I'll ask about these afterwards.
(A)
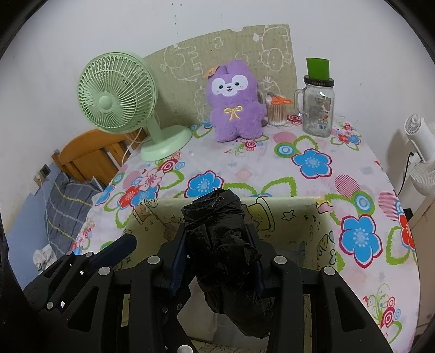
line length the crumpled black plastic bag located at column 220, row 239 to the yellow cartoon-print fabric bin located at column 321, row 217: 8.8 cm
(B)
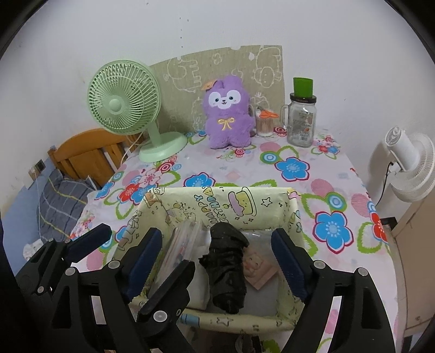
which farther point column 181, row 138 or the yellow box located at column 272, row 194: point column 181, row 138
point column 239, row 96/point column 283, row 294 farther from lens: point column 239, row 96
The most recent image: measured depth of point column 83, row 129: 62.7 cm
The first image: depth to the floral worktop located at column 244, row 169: 32.1 cm
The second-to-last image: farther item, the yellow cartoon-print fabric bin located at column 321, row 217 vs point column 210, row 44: point column 210, row 44
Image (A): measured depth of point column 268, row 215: 14.6 cm
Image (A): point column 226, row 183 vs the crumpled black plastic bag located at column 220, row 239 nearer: the crumpled black plastic bag located at column 220, row 239
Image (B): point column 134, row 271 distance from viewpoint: 7.2 cm
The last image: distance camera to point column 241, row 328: 8.8 cm
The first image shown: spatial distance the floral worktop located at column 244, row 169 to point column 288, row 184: 9.2 cm
